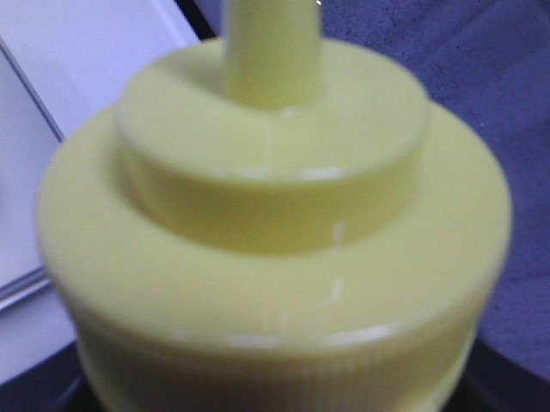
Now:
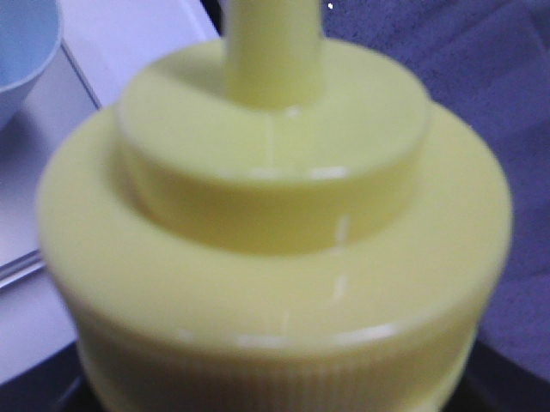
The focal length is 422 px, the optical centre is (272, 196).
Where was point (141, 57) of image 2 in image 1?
[114, 73]
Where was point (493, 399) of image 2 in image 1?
on the gripper
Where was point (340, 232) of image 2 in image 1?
moved
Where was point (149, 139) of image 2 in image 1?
moved
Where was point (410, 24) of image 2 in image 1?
[410, 16]
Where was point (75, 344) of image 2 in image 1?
on the gripper
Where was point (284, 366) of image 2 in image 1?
on the gripper
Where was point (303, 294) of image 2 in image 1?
moved
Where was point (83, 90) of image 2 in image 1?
[40, 116]
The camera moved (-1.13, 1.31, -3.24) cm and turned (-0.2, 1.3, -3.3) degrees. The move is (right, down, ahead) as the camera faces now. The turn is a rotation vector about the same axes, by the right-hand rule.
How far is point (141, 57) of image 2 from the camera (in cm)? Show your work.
In image 1: (114, 73)
Lens distortion: small
Corrected for the turn = (114, 73) rotated by (0.2, -1.3, 3.3) degrees = (110, 61)
Parallax in x = 110 − 141 = -31 px
Pixels from centre = 110 − 272 = -162 px
Depth = (focal length × move right − pixels from centre × move ahead) / parallax = (422 × (-1.13) − (-162) × (-3.24)) / (-31) = (-476.86 − 524.88) / (-31) = -1001.74 / (-31) = 32.3 cm
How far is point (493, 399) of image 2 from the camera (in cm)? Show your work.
In image 1: it moves with the camera, so can't triangulate
Depth by eye ≈ 6.2 cm
